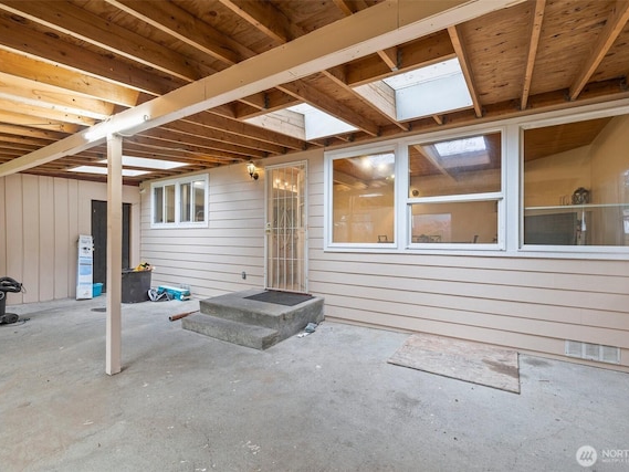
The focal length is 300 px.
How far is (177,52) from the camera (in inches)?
95.0

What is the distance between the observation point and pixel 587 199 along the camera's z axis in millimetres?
2971

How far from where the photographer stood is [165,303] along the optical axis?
6033 mm

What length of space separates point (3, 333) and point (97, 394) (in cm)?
290

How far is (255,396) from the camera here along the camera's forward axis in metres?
2.53

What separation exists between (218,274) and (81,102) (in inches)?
145

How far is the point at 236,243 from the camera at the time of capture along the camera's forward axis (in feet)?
18.9

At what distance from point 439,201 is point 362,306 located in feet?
5.86

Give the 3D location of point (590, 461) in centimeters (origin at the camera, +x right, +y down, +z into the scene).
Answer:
(164, 134, 174)

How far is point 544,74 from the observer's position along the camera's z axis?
261 cm

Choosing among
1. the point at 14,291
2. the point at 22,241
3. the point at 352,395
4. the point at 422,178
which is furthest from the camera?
the point at 22,241

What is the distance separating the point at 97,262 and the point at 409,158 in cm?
729

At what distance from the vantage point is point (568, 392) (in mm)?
2460

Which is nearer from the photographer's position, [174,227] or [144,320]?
[144,320]

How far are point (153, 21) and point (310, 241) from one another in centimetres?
340

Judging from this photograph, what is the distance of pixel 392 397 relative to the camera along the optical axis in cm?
247

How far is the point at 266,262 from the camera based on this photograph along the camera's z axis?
5.36 meters

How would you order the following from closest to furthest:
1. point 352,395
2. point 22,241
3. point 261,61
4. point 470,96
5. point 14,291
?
point 261,61
point 352,395
point 470,96
point 14,291
point 22,241

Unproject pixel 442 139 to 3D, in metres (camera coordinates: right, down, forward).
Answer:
(1.60, -1.20, 3.71)

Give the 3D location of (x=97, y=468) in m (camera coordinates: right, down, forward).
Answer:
(-1.25, 1.34, 1.79)

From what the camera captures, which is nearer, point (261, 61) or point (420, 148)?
point (261, 61)

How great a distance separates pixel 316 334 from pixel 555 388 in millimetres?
2518

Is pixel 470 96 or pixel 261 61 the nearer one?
pixel 261 61
